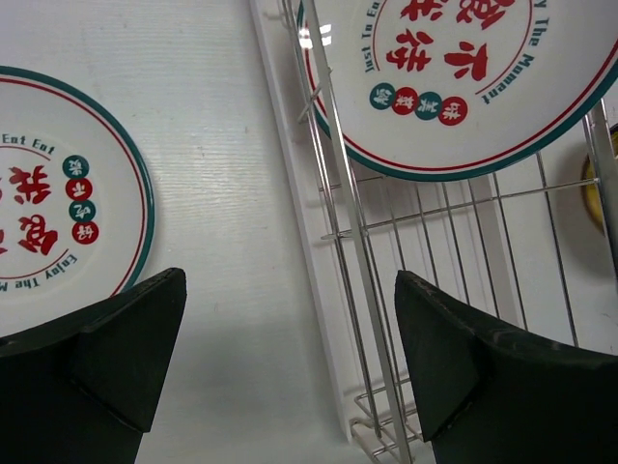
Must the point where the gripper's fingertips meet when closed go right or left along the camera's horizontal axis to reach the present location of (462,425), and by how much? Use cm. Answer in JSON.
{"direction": "right", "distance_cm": 4.2}

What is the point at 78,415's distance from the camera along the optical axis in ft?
0.265

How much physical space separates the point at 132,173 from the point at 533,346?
27.3 cm

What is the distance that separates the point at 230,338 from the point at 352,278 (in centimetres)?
11.7

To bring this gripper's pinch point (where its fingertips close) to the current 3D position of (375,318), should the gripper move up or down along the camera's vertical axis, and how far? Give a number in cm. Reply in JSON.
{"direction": "down", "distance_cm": 2.6}

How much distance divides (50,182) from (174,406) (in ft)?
0.643

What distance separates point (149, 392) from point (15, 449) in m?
0.050

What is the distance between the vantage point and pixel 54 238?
0.898 feet

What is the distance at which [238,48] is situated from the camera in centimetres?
32.4

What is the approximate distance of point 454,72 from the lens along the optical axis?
239 mm

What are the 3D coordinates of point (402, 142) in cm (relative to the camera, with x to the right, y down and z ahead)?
(6.6, -6.1, 25.0)

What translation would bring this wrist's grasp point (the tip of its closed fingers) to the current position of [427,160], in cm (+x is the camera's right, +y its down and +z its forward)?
(8.5, -6.4, 9.0)

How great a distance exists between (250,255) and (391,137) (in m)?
0.148

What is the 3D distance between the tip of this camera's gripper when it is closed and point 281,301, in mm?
181

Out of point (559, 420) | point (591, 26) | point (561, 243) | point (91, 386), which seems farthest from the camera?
point (561, 243)

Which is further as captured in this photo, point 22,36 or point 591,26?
point 22,36

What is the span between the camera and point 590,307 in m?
0.406

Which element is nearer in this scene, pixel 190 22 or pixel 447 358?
pixel 447 358

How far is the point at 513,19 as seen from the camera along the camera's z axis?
0.220 metres

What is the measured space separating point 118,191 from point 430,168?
22.1 centimetres

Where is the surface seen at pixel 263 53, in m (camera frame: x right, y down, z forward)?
(-0.033, -0.155, 0.321)

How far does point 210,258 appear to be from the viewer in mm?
313

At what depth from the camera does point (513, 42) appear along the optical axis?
0.726ft

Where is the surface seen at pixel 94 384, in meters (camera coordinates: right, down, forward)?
(-0.048, 0.034, 0.086)

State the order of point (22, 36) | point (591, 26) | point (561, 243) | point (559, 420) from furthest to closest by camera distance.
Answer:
point (561, 243) > point (22, 36) > point (591, 26) > point (559, 420)

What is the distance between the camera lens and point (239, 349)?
316mm
